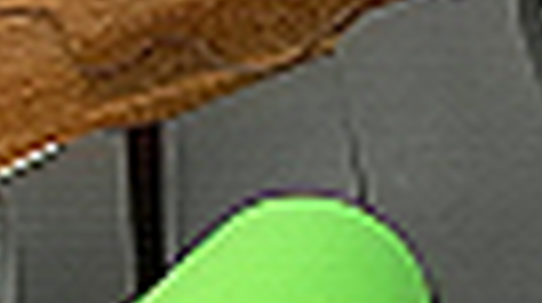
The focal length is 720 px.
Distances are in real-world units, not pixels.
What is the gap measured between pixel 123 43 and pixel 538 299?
2.310 ft

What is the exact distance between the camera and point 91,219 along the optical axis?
58.7 centimetres

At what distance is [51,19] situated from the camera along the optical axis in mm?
1036

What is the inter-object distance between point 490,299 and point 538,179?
7.5 cm

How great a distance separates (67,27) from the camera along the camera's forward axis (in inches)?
40.14

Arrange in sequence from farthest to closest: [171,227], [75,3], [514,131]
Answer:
[75,3] > [171,227] > [514,131]

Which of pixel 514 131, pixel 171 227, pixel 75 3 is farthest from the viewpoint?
pixel 75 3

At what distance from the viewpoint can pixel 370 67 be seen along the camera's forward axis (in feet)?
1.593

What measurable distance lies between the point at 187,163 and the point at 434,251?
0.844ft

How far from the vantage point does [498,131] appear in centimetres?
42.5

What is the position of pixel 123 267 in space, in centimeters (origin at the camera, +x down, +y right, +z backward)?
(8.8, -11.0, -55.2)

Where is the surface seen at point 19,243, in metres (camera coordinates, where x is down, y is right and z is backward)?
(0.078, -0.208, -0.620)

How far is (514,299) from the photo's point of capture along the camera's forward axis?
1.281 feet

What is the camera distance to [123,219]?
0.568m

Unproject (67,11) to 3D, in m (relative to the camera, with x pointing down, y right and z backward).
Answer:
(-0.188, -0.272, -1.024)

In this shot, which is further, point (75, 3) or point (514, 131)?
point (75, 3)

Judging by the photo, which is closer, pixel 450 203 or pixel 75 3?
pixel 450 203

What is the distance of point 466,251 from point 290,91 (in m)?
0.220

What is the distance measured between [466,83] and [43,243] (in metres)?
0.366

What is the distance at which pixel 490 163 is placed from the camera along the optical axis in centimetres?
42.2

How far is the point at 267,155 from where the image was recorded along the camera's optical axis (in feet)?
1.859

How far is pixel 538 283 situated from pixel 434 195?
8.2 centimetres
